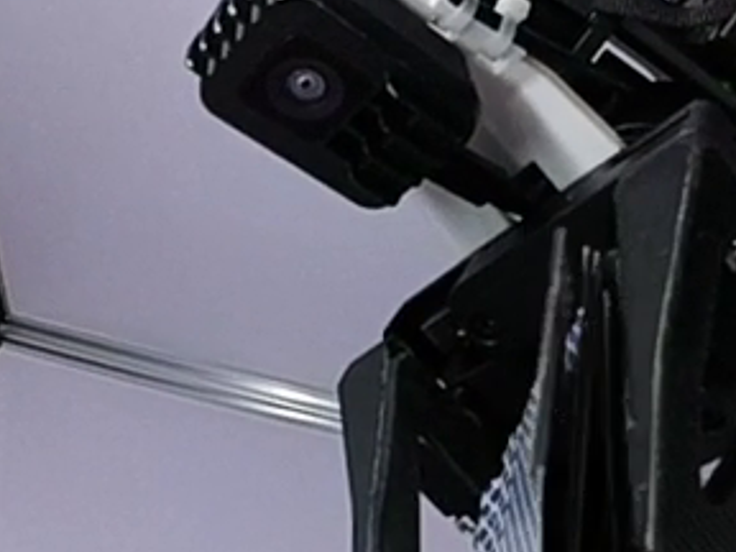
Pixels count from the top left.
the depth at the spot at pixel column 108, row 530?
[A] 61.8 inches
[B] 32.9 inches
B
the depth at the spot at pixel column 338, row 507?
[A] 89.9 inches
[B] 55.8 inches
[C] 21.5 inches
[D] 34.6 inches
D
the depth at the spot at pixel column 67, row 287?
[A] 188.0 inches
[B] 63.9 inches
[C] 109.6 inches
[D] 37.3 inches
D
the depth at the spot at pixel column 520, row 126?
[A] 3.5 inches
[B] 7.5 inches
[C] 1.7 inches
B
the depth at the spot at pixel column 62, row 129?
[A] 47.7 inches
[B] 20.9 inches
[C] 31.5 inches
C
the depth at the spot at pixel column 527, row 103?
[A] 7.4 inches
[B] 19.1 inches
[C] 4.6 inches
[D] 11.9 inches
A
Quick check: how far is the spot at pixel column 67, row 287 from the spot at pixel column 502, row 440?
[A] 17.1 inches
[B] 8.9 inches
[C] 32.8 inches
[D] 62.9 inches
C
